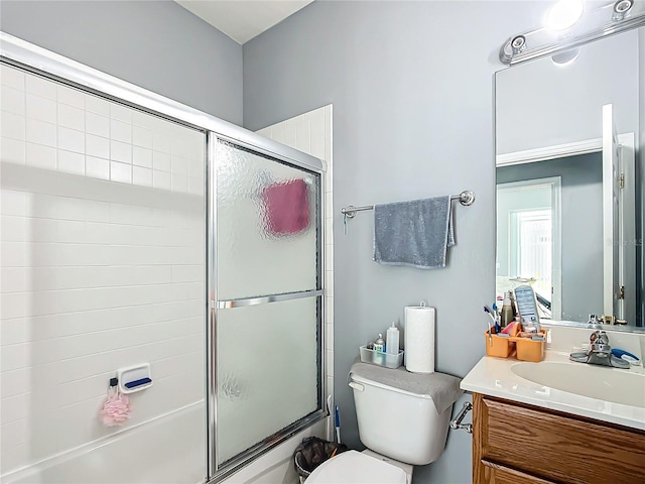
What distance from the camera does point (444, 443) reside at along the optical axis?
1526 mm

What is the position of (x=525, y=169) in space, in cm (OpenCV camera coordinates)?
(76, -27, 140)

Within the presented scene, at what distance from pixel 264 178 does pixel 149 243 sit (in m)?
0.78

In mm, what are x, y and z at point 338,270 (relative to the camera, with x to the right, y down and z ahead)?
(82, 150, 1949)

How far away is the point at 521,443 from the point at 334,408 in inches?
43.4

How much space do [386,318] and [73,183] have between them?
61.2 inches

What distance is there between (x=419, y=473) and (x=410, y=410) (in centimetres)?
43

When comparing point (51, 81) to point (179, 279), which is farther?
point (179, 279)

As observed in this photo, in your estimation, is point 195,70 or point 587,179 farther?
point 195,70

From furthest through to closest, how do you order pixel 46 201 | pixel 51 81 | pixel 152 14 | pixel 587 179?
1. pixel 152 14
2. pixel 46 201
3. pixel 587 179
4. pixel 51 81

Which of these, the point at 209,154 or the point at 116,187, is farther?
the point at 116,187

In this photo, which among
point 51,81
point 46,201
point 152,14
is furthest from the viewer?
point 152,14

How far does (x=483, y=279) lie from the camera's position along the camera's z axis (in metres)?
1.49

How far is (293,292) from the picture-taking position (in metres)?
1.81

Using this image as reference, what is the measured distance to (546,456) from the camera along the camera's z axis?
0.97 m

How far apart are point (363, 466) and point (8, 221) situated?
169cm

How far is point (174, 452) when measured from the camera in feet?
6.16

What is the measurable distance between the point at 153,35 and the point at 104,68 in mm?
363

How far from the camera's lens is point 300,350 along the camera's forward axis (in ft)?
6.13

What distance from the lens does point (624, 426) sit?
0.87 metres

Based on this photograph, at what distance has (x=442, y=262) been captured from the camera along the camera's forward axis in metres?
1.54

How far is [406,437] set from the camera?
1.44 m

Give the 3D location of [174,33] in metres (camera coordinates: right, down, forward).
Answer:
(-0.82, -1.16, 2.08)
